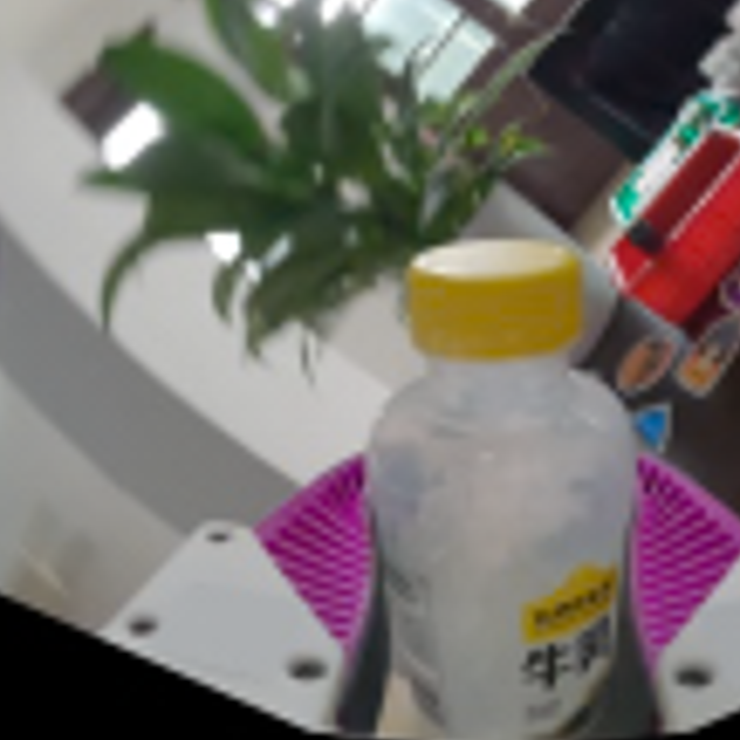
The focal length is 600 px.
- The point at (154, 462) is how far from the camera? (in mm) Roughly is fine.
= 1298
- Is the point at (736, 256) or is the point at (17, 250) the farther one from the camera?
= point at (17, 250)
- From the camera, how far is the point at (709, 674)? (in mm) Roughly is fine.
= 65
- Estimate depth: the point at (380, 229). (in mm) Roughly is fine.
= 506
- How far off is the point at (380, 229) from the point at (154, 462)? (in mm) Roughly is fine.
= 1002
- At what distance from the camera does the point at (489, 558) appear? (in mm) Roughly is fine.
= 104
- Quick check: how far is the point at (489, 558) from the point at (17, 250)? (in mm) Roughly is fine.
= 1341
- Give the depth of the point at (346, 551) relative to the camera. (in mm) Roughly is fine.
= 109
